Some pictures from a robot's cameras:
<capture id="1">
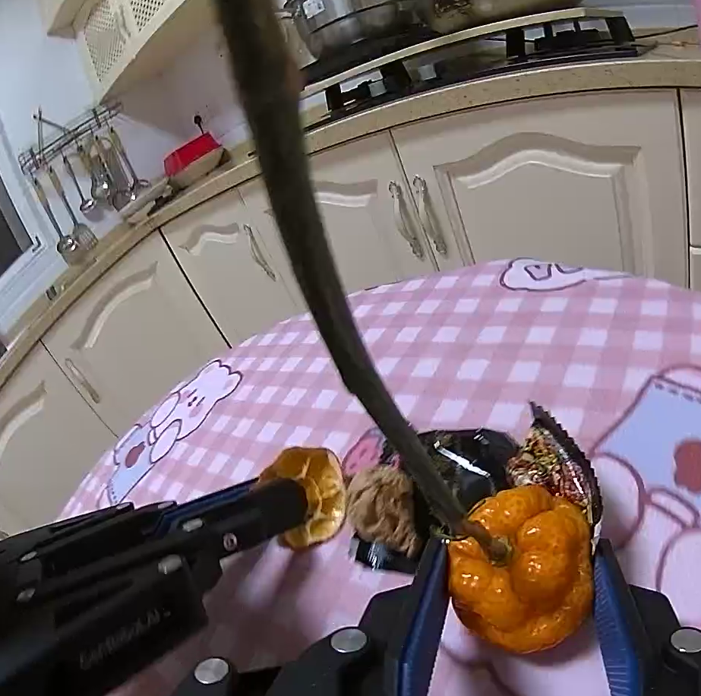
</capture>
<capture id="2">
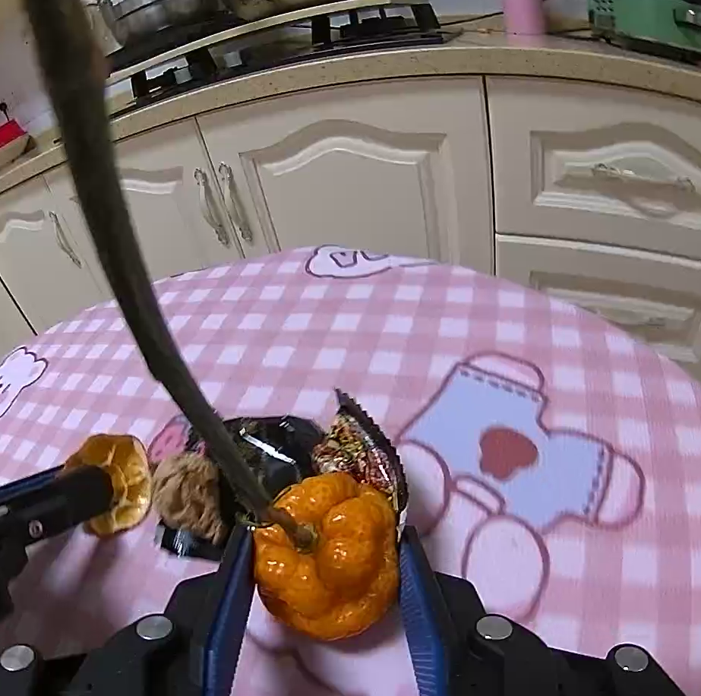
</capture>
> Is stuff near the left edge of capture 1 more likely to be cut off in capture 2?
Yes
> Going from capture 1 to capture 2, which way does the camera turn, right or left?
Right
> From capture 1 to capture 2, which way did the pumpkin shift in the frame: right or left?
Left
